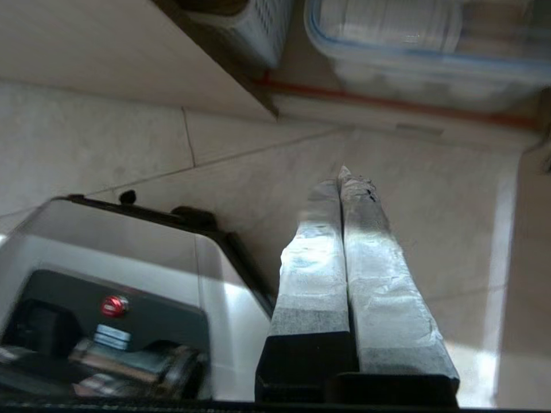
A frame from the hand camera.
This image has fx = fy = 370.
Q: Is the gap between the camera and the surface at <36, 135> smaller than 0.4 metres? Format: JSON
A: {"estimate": false}
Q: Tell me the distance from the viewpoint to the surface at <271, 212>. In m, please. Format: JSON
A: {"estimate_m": 0.708}
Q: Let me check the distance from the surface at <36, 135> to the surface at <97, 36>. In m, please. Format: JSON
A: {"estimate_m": 0.592}
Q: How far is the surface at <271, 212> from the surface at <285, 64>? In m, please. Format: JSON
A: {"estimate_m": 0.264}
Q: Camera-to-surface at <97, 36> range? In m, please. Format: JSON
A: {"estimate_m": 0.356}
